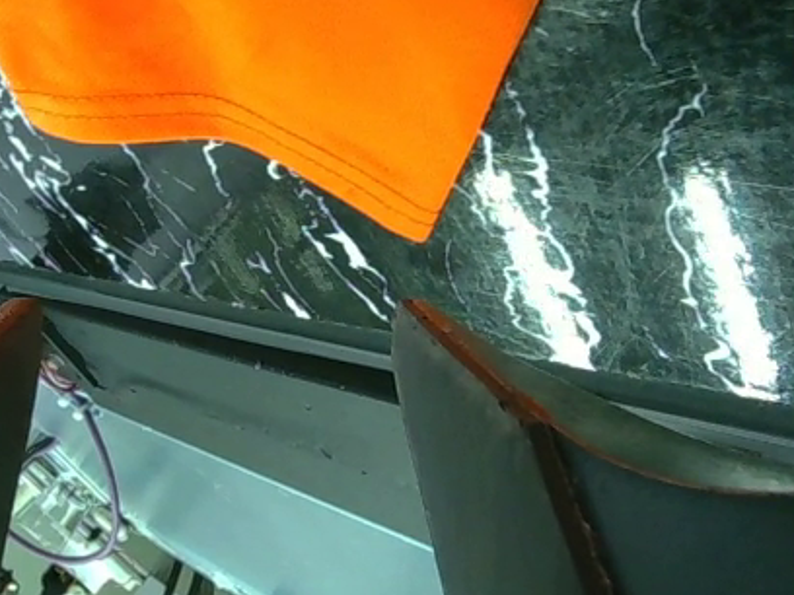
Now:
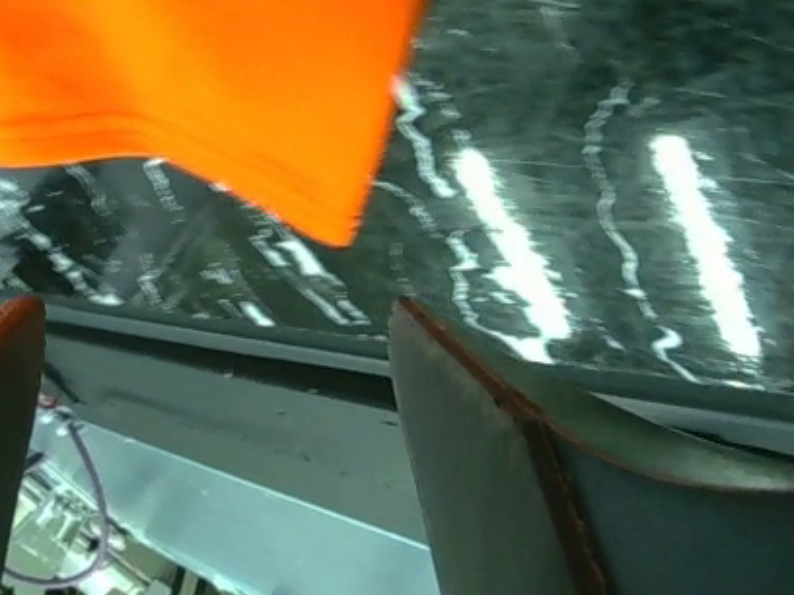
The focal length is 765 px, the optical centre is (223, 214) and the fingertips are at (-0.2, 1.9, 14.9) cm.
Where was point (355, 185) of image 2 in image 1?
[441, 178]
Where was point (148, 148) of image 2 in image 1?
[226, 133]
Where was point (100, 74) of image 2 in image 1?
[186, 54]
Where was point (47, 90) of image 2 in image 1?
[130, 67]
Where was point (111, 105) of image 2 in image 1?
[194, 87]
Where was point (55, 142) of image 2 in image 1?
[131, 121]
